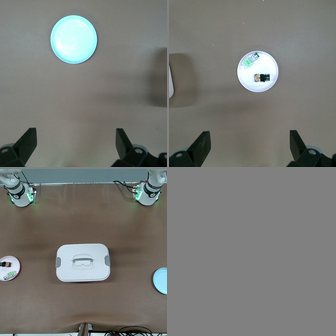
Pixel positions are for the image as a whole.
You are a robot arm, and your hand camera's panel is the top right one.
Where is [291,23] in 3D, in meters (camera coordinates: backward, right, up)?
(-0.584, 0.172, 0.266)

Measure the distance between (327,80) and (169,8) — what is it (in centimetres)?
78.8

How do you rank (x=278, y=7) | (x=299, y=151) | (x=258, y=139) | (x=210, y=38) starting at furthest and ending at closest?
(x=258, y=139)
(x=210, y=38)
(x=278, y=7)
(x=299, y=151)

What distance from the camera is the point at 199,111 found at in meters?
0.67

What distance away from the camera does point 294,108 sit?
63.1 centimetres

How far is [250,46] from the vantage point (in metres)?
0.61

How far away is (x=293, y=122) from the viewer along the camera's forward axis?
64.1cm

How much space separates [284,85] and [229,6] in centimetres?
43.5

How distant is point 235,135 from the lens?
2.211ft

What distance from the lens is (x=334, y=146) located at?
0.64 metres

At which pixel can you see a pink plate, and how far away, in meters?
(268, 64), 0.613 meters

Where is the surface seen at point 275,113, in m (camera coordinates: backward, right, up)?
(-0.642, 0.110, -0.146)

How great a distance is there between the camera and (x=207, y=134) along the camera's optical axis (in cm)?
15.0

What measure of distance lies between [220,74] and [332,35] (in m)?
0.54

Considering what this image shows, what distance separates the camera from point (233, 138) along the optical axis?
677 millimetres

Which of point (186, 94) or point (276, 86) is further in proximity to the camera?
point (186, 94)

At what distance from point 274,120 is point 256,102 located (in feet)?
0.41

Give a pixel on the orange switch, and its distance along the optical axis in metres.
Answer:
(261, 77), 0.615 metres

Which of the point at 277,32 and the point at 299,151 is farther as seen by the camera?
the point at 277,32
